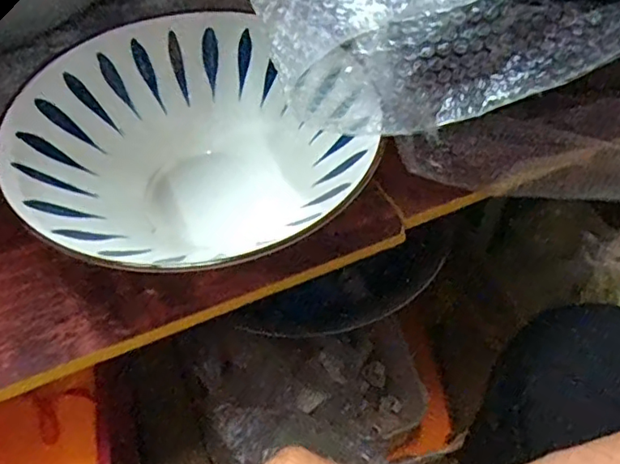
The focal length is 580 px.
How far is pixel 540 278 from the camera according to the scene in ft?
2.182

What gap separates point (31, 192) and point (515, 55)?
0.783 feet

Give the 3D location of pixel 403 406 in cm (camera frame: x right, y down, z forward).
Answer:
(11.0, 20.7, 68.9)

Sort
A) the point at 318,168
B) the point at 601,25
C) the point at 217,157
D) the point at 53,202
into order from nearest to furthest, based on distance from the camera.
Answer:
the point at 601,25 → the point at 53,202 → the point at 318,168 → the point at 217,157

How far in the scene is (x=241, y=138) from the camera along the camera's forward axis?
0.371 metres

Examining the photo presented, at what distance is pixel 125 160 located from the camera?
1.133 feet

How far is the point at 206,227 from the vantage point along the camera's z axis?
338 mm

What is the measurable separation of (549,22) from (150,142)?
0.763ft

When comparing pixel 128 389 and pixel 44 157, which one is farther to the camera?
pixel 128 389

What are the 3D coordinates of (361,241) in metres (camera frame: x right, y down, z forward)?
(0.030, 0.006, 0.344)

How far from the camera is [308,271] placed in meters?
0.336

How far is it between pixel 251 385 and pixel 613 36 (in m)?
0.441

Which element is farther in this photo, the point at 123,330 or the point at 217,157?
the point at 217,157

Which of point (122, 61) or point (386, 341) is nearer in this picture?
point (122, 61)

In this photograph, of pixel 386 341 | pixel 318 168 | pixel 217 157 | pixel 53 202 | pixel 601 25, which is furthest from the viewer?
pixel 386 341

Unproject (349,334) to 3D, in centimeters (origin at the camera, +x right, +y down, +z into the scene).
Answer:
(4.8, 12.3, 69.6)

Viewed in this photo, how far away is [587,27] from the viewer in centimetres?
25.3

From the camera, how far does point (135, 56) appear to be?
35.8cm

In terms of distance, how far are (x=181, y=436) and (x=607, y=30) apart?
1.495ft

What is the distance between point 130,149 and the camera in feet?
1.149

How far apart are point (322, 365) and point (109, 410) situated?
241mm

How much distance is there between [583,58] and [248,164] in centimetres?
19.7

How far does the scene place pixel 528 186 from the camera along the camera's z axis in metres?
0.363
